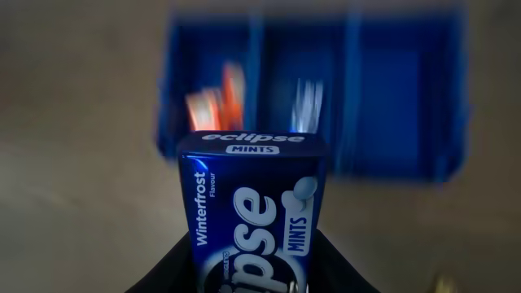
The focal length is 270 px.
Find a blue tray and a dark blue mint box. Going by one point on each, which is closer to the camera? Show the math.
Blue tray: at (386, 63), depth ≈ 32.4 cm
Dark blue mint box: at (254, 173), depth ≈ 5.9 cm
Comparison: 5.9 < 32.4
Answer: dark blue mint box
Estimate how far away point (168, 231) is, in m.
0.332
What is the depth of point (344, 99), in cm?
27.3
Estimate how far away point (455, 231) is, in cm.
29.1
